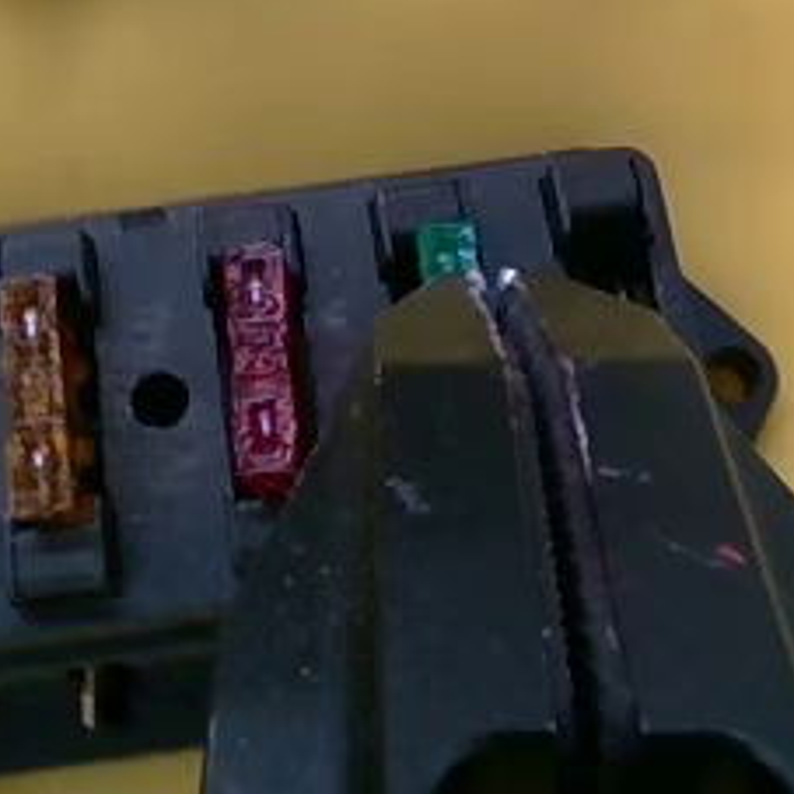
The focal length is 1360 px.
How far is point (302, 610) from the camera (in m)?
0.065
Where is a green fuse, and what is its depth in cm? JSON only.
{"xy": [438, 243], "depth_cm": 12.0}
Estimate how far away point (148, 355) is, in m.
0.119
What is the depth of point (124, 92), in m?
0.155
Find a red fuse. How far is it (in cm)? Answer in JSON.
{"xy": [253, 274], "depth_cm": 11.9}
